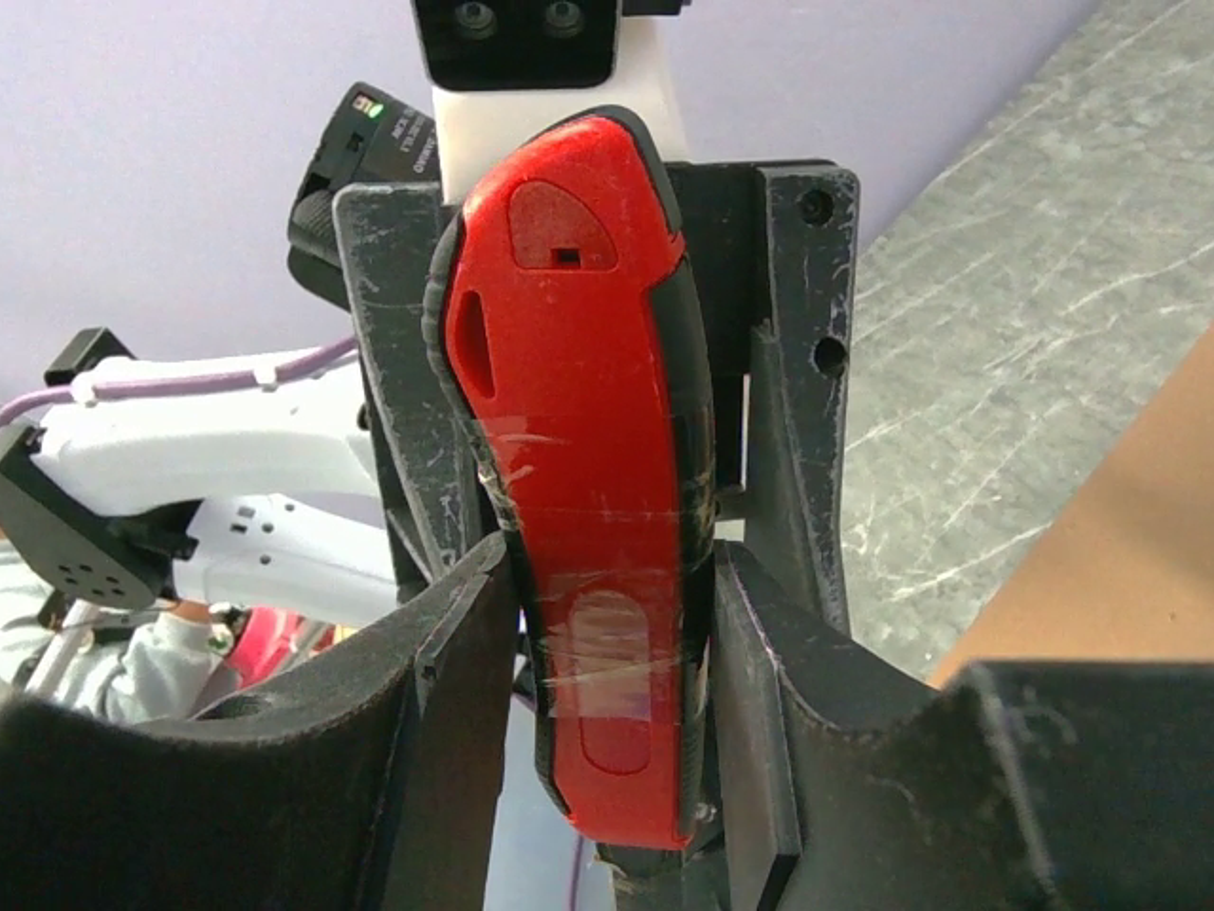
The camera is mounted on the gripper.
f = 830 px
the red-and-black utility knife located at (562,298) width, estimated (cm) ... 3.4
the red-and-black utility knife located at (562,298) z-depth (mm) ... 109
